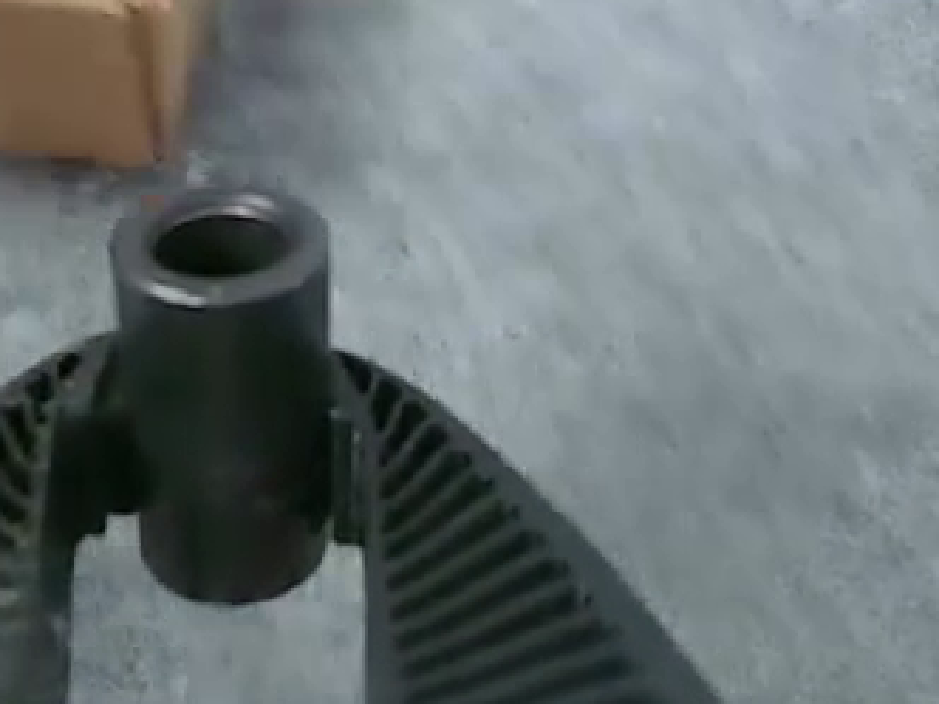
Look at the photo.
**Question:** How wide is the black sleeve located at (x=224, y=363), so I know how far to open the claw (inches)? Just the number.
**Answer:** 0.8

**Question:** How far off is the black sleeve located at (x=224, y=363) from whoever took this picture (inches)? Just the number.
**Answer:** 4.5

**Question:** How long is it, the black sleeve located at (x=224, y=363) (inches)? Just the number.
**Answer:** 1.7

